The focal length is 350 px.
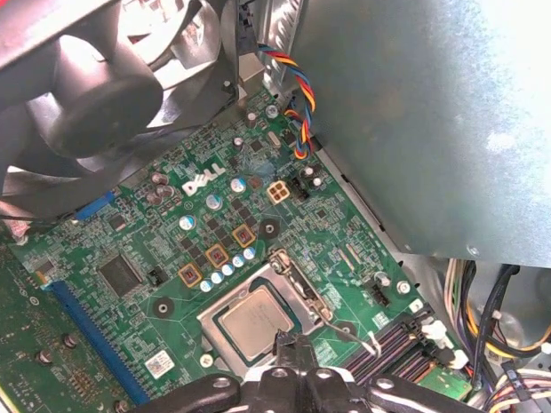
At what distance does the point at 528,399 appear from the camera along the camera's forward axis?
0.169 m

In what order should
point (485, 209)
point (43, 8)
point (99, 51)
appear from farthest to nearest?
point (485, 209), point (99, 51), point (43, 8)

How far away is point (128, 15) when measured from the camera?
120 mm

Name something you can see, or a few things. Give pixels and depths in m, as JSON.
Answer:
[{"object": "cpu", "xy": [254, 323], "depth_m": 0.196}]

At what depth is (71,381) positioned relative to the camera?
0.151 m

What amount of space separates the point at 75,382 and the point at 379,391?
0.435ft

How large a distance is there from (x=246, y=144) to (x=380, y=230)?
10.0 cm

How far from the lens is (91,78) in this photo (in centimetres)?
9.1

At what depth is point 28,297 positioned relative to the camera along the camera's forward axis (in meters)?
0.163

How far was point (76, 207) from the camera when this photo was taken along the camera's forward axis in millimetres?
142

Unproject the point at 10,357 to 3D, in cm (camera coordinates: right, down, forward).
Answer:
(-10.1, 5.8, 13.2)

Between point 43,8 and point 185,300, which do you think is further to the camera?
point 185,300

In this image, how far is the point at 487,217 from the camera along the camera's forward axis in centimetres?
12.6

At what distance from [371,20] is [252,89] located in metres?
0.101

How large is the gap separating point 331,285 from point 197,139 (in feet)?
0.386

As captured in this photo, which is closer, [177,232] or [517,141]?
[517,141]

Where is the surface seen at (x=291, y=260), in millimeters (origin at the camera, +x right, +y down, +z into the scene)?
(9, 32, 204)

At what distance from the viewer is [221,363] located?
0.644 ft
